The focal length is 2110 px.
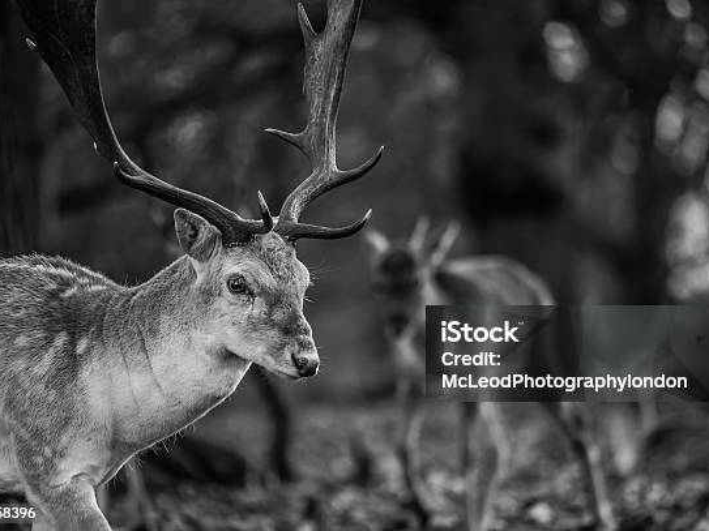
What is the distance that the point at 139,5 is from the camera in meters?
24.4

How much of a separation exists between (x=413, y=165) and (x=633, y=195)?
5.48 meters

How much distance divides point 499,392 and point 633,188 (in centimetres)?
1640

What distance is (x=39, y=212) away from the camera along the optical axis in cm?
1441

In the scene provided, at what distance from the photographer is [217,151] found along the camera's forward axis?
26.7 m

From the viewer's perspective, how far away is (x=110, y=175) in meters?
25.0

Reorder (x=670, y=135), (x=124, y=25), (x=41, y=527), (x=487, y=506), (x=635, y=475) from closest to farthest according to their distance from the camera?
1. (x=41, y=527)
2. (x=487, y=506)
3. (x=635, y=475)
4. (x=124, y=25)
5. (x=670, y=135)

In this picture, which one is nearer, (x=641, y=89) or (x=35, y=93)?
(x=35, y=93)

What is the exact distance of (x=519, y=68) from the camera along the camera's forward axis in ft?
86.4

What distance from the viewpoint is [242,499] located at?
691 inches

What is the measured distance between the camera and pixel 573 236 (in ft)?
91.5

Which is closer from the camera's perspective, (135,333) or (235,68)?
(135,333)

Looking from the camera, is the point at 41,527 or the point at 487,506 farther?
the point at 487,506

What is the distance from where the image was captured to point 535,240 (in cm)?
2583

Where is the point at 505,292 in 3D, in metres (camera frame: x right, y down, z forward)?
(1.30, 0.24, 18.16)

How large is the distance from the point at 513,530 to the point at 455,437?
15467 mm

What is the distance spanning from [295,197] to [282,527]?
19.2ft

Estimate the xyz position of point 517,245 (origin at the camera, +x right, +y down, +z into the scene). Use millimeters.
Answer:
(2004, -240, 25907)

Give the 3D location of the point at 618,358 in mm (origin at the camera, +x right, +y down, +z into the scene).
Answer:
(2107, 741, 16860)

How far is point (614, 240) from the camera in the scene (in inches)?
1323

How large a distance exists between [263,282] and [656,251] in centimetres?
2142

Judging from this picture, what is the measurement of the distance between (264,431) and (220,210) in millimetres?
22145

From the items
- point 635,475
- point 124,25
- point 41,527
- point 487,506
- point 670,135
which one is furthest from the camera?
point 670,135
